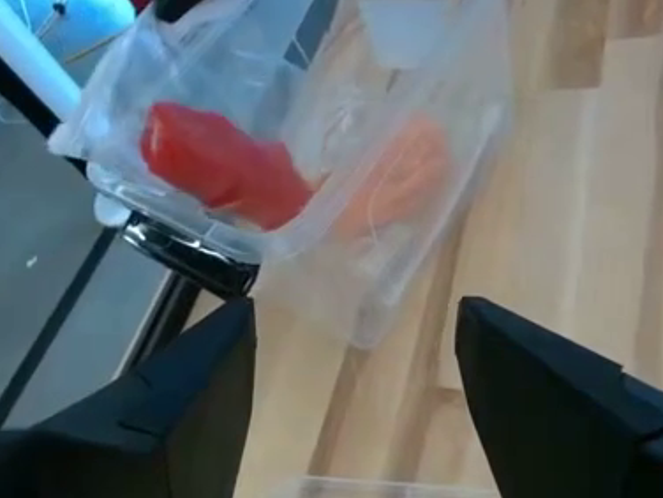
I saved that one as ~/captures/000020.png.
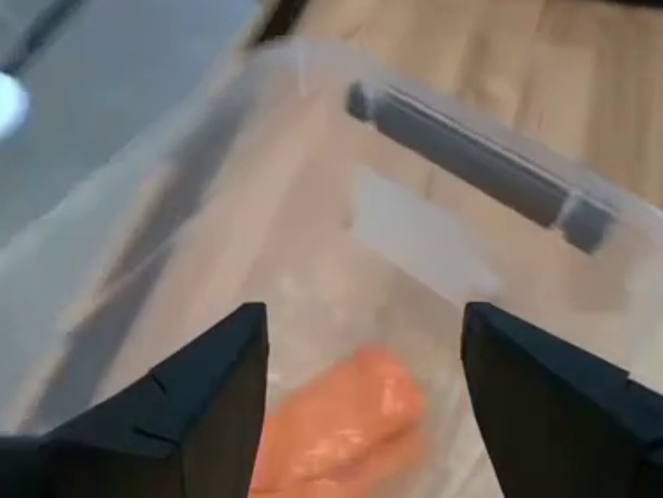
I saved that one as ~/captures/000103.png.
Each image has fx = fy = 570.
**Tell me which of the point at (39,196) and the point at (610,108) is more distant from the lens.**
The point at (39,196).

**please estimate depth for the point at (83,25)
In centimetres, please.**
163 centimetres.

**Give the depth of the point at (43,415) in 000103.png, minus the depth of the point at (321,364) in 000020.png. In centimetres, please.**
-7 centimetres.

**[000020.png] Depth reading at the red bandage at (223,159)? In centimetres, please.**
30 centimetres.

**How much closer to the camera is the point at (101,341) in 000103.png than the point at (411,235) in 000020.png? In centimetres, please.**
7 centimetres.

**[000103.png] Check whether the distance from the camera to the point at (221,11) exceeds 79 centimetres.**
Yes.

